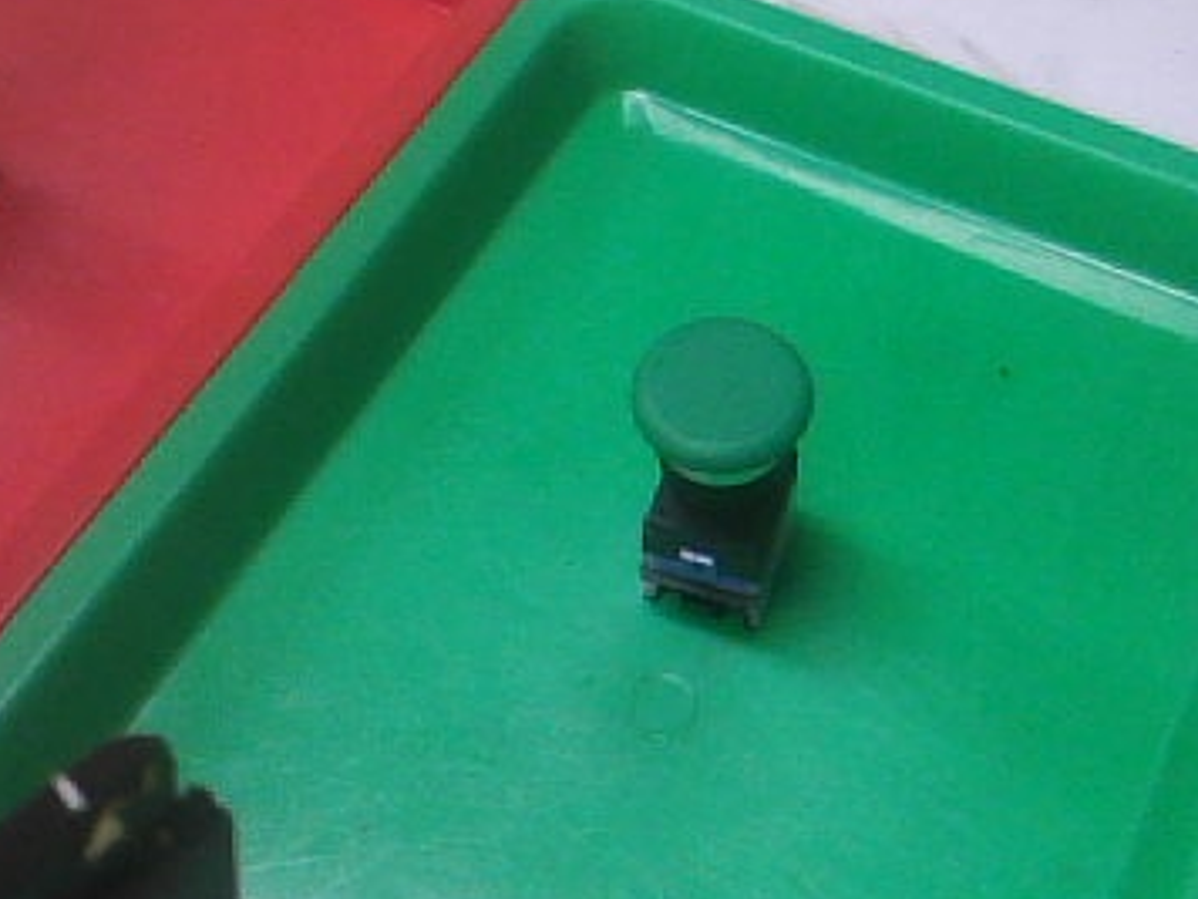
gripper aperture needed for the green button at column 721, row 388?
A) 3.6 cm B) 2.4 cm
A)
